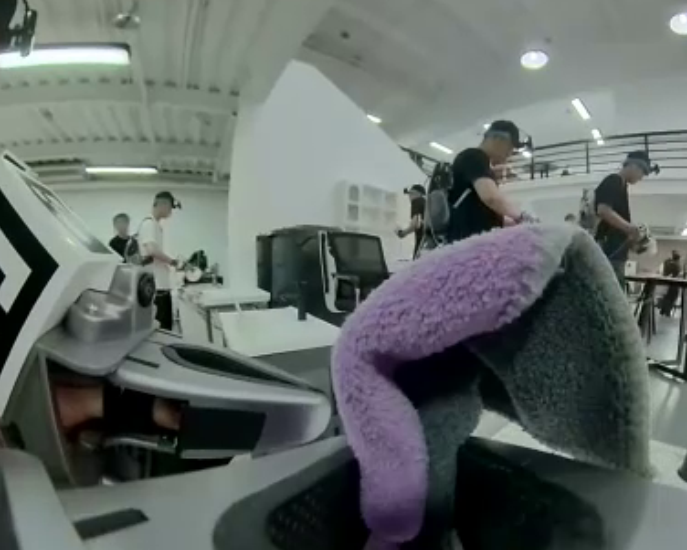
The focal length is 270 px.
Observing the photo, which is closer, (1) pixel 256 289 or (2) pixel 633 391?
(2) pixel 633 391

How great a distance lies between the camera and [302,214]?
3578mm

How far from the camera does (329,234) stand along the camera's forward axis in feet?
7.361

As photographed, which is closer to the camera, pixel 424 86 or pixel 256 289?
pixel 256 289

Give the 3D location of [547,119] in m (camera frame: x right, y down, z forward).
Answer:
(4.088, -3.490, 4.432)

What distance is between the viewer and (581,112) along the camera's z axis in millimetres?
3777

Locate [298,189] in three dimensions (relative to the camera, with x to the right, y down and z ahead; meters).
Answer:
(-0.586, -1.082, 3.538)

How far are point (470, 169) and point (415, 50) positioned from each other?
4508 mm

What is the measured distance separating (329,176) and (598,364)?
3.973m

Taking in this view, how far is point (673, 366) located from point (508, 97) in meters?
5.759

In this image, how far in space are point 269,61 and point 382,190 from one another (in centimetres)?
252.4

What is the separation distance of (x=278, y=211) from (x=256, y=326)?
248.3 centimetres

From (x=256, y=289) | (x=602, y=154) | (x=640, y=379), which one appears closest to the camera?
(x=640, y=379)

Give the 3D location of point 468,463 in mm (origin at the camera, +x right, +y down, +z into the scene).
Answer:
(36, 59, 68)

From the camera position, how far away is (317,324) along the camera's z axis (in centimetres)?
119.8

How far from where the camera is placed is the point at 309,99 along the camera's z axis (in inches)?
140.86

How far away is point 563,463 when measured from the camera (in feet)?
0.151

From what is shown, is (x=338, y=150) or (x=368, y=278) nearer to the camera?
(x=368, y=278)

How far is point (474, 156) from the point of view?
1.242m

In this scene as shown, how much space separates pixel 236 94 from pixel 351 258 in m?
2.360

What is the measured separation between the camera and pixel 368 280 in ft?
7.269

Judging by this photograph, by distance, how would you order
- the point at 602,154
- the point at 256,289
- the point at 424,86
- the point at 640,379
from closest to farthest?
the point at 640,379 → the point at 256,289 → the point at 602,154 → the point at 424,86

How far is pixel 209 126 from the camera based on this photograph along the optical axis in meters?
3.607
